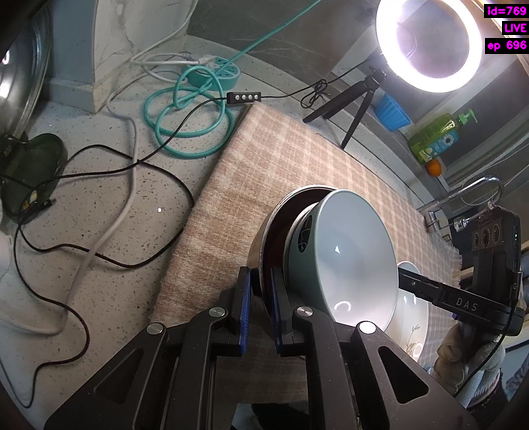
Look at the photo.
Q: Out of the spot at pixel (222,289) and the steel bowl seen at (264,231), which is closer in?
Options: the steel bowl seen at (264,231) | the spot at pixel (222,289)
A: the steel bowl seen at (264,231)
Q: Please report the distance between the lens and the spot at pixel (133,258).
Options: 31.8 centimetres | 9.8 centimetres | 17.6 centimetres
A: 17.6 centimetres
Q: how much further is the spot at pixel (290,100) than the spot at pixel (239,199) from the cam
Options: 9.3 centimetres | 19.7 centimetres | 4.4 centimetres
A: 19.7 centimetres
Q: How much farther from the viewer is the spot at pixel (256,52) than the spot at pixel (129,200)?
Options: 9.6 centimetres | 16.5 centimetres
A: 16.5 centimetres
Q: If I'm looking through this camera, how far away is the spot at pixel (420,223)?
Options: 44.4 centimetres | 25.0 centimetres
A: 44.4 centimetres
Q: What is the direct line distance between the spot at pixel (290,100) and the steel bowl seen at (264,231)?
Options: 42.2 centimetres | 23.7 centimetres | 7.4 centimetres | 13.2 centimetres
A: 42.2 centimetres
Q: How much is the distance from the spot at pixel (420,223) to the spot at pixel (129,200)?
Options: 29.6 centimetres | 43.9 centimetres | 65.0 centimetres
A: 65.0 centimetres
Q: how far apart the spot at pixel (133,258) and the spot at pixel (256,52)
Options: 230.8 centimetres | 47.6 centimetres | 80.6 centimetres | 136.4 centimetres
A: 47.6 centimetres
